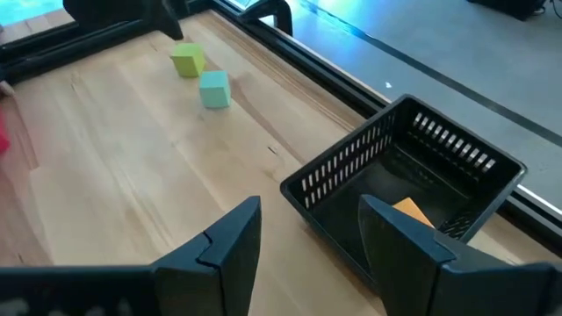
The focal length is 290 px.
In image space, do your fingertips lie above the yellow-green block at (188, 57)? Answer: Nope
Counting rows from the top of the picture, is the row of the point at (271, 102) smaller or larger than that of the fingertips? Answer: Smaller
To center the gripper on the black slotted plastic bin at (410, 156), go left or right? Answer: Right
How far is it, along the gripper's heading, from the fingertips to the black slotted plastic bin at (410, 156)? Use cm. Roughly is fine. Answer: 17 cm
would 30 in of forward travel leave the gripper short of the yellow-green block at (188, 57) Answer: Nope
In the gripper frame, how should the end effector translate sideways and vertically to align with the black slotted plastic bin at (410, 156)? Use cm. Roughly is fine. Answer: 11 cm right, then 4 cm down
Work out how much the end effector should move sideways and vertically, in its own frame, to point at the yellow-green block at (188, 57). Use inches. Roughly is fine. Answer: 5 in left, then 2 in up
